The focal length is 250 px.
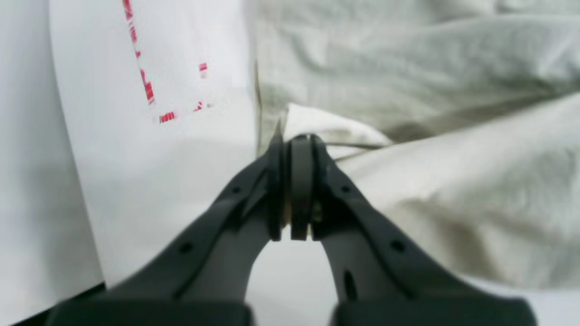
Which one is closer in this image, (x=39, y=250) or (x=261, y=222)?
(x=261, y=222)

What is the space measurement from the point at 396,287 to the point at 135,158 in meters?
0.332

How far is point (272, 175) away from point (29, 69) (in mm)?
539

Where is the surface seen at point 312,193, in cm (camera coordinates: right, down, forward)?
(0.7, 1.1, 9.5)

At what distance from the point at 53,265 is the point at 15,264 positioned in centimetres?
4.8

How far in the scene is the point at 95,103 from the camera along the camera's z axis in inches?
12.74

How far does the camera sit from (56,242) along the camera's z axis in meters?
0.404

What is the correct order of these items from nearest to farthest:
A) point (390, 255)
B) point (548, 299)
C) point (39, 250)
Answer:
point (390, 255) → point (548, 299) → point (39, 250)

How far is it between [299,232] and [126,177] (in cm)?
29.4

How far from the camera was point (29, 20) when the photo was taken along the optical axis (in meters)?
0.393

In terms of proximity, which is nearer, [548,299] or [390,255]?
[390,255]

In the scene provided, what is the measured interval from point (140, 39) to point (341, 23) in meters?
0.246

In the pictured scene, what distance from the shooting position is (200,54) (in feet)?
0.881

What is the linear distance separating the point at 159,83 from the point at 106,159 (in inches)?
5.03

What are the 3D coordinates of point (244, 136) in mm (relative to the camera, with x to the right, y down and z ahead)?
(-52, -31, 255)

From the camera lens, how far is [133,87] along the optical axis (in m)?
0.300

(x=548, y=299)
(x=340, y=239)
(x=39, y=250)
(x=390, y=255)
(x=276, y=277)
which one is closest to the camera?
(x=390, y=255)

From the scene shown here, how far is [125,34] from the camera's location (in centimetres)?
30.3

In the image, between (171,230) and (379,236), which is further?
(171,230)

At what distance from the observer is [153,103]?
0.291 meters

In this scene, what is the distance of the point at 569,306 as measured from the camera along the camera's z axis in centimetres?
16.6

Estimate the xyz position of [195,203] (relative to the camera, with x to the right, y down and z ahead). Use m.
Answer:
(-0.112, 0.042, 0.277)

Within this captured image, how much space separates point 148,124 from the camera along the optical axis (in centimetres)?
29.4
